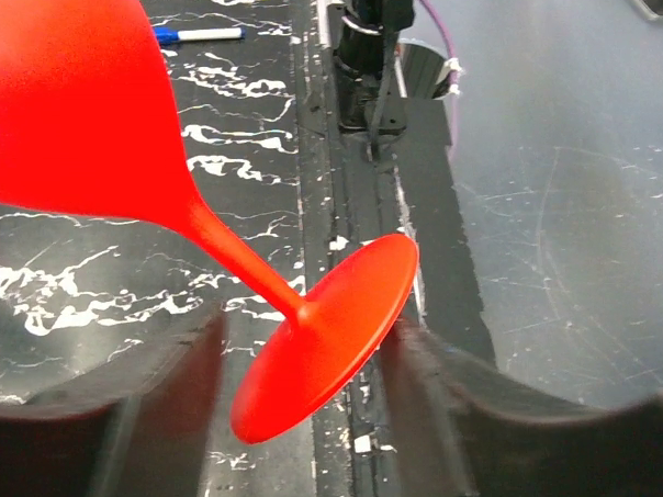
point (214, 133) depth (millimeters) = 461
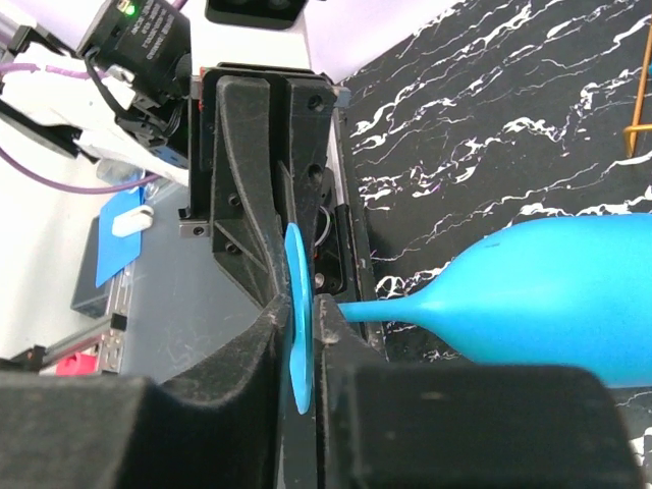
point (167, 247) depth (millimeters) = 842
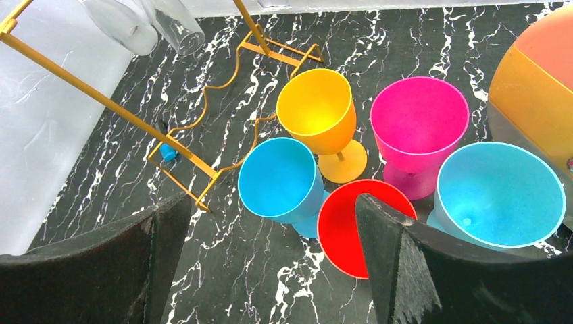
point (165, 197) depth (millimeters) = 544
